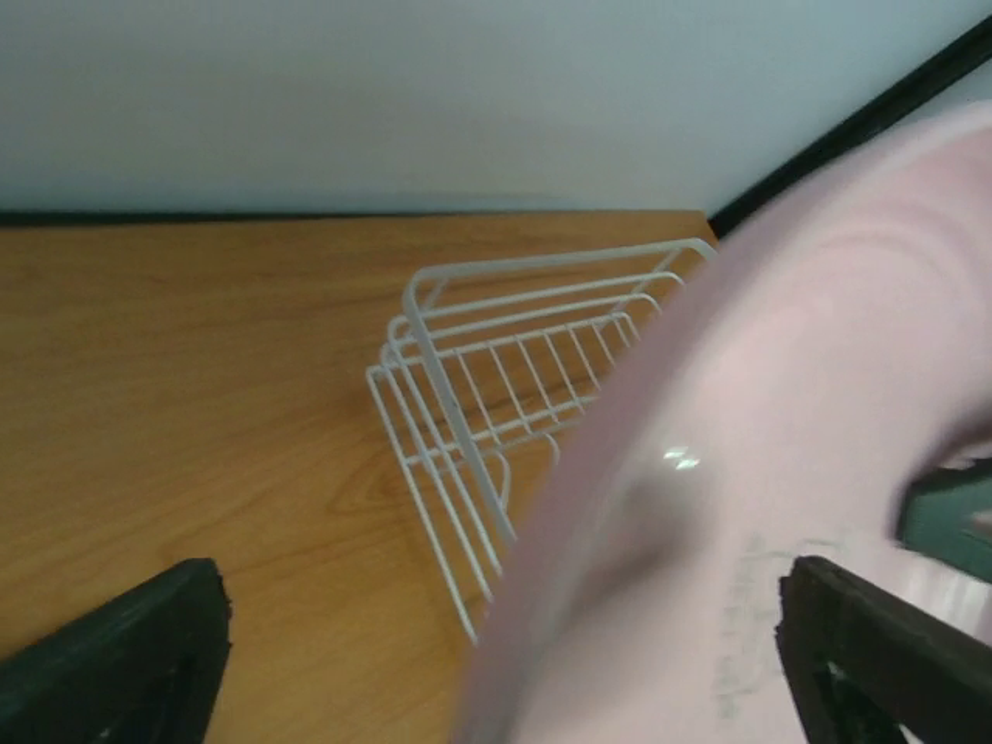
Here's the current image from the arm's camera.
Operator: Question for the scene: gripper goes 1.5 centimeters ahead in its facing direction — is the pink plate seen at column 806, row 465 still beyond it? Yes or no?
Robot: yes
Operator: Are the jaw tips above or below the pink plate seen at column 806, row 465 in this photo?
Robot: The jaw tips appear below the pink plate seen at column 806, row 465 in the photo.
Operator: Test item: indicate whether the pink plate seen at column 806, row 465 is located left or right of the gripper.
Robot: From what I can see, right.
